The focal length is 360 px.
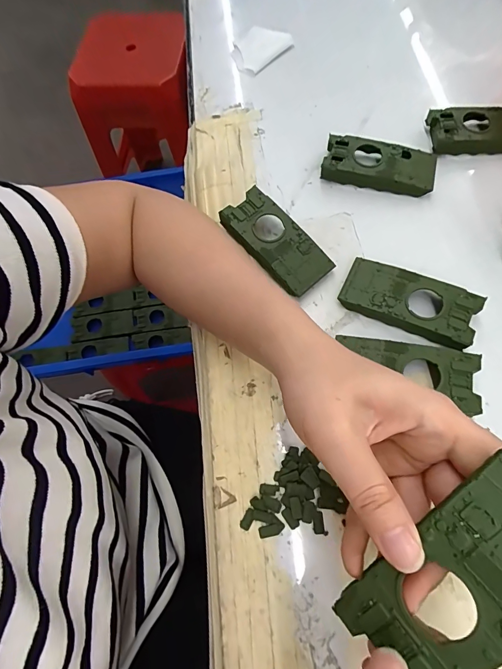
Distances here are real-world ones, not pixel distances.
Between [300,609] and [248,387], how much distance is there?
152 millimetres

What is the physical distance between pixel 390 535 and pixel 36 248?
237 millimetres

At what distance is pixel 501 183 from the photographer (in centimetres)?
34.2

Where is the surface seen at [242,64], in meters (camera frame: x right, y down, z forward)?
(-0.010, -0.318, 0.421)

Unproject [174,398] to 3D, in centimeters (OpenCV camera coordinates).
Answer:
(-15.8, 13.1, 73.4)

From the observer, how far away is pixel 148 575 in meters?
0.339

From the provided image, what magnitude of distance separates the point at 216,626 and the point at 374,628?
13.4 centimetres

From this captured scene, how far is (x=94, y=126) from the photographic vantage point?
3.241ft

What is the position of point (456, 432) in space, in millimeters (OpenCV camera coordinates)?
(88, 42, 153)

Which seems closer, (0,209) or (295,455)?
(0,209)

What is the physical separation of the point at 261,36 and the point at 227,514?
1.743 feet

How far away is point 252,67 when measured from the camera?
16.51 inches

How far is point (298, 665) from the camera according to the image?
224mm

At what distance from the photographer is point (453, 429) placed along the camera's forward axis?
15.4 cm

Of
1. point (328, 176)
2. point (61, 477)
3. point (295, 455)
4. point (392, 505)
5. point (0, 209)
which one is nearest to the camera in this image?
point (392, 505)

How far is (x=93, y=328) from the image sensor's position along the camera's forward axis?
0.622 m

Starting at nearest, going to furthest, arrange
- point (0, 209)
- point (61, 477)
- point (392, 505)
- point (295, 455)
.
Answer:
point (392, 505) → point (0, 209) → point (61, 477) → point (295, 455)

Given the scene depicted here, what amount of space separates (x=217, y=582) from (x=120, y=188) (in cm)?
30.7

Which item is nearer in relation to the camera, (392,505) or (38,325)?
(392,505)

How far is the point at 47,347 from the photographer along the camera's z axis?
0.610 meters

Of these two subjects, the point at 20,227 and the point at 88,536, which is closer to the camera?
the point at 20,227

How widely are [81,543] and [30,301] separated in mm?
162

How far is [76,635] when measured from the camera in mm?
223
